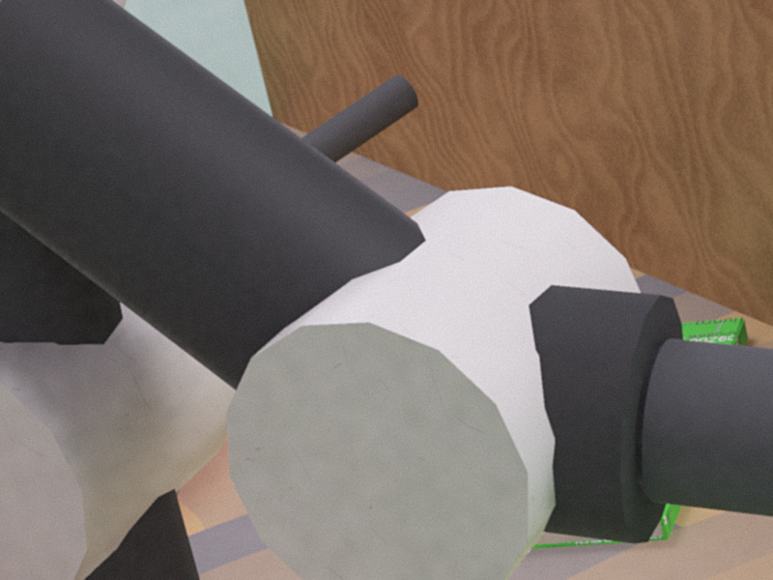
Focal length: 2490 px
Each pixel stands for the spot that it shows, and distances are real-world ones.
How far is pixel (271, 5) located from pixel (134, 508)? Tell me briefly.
They're about 3.0 feet apart.
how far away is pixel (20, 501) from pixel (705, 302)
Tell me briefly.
The distance is about 1.8 feet.
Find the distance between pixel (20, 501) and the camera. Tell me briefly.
Approximately 2.8 feet.
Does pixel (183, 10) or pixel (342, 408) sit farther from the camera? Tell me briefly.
Pixel (183, 10), by depth.
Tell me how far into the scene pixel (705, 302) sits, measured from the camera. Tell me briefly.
It's 4.3 feet away.
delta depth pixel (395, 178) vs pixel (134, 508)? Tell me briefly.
About 2.4 feet further away.
